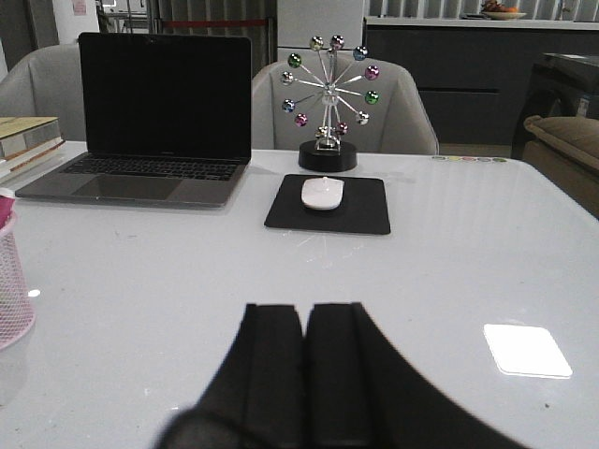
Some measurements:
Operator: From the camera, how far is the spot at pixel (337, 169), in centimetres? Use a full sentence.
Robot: Looking through the camera, the spot at pixel (337, 169) is about 79.0 cm away.
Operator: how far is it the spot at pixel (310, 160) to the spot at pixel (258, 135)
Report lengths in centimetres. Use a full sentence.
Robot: A string stretched from the spot at pixel (310, 160) to the spot at pixel (258, 135) would measure 22.3 cm.
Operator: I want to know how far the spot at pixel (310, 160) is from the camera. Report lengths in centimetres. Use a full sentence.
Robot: The spot at pixel (310, 160) is at a depth of 79.6 cm.
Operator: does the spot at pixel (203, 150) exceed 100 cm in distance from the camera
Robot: Nope.
